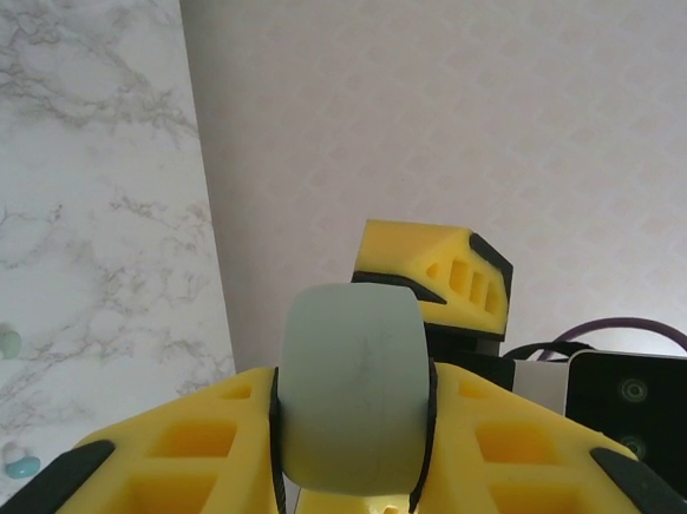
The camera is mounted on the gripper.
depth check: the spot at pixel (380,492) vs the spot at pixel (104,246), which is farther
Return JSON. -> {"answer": "spot at pixel (104,246)"}
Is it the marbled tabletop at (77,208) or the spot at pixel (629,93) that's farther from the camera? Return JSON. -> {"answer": "spot at pixel (629,93)"}
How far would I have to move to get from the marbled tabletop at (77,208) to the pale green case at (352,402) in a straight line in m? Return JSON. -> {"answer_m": 0.447}
